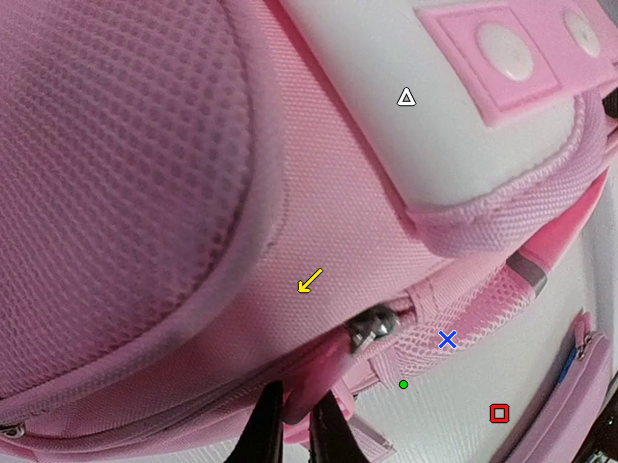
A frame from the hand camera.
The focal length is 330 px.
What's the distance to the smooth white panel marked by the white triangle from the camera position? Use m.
0.049 m
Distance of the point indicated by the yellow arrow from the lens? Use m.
0.064 m
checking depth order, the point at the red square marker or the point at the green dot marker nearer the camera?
the point at the green dot marker
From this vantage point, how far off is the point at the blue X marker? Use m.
0.115 m
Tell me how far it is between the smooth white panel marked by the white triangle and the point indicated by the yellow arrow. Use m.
0.041 m
